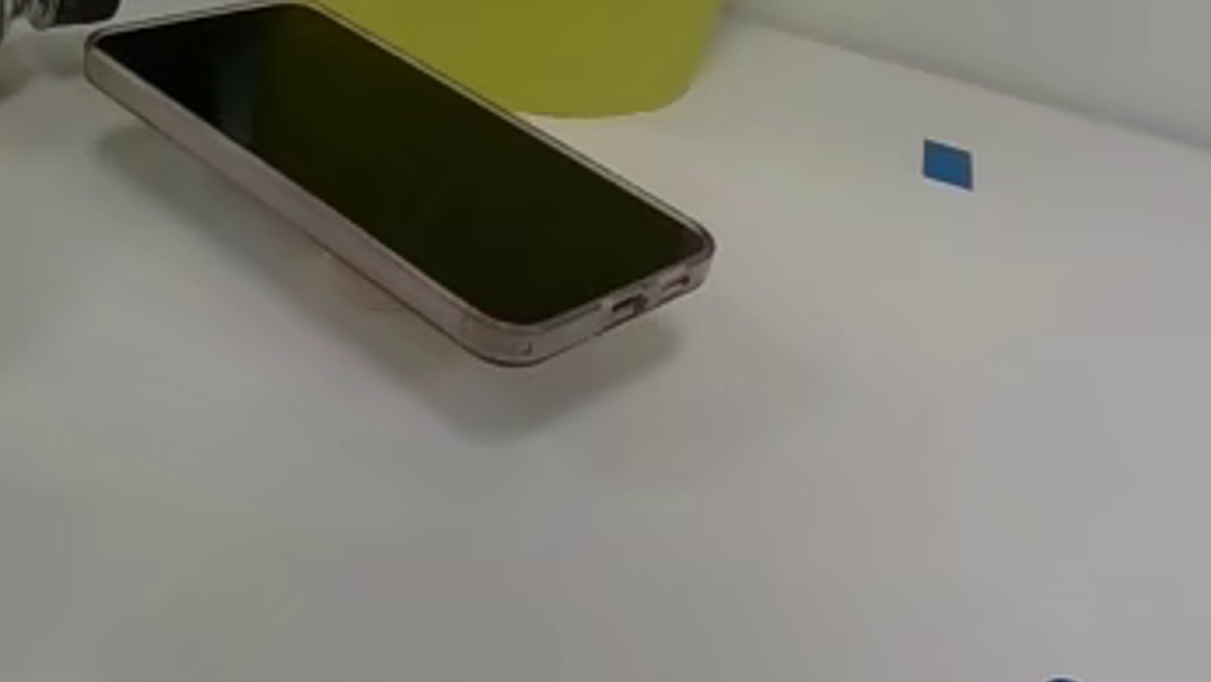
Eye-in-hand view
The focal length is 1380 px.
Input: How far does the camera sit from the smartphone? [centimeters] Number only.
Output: 32.0
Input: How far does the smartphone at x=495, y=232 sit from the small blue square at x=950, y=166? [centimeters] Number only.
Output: 26.1
